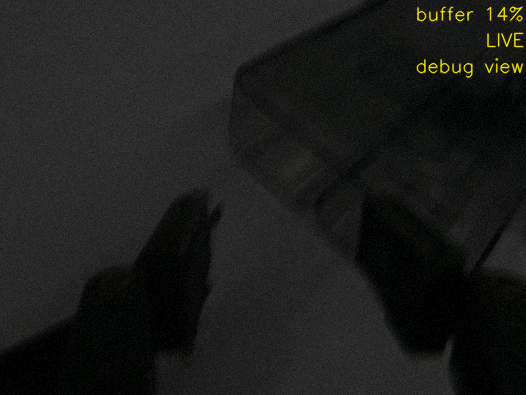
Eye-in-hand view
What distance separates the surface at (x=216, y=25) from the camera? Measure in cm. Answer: ~25 cm
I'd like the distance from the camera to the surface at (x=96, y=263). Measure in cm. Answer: ~15 cm
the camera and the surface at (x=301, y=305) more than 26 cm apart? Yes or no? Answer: no
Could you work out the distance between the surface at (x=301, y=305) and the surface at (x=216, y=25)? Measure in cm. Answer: ~20 cm
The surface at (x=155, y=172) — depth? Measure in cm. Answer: ~18 cm
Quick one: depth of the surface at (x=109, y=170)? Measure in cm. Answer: ~17 cm
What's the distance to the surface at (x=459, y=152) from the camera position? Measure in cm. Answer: ~22 cm
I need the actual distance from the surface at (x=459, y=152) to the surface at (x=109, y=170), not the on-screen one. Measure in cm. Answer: ~20 cm
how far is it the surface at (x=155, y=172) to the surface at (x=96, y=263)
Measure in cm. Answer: ~5 cm
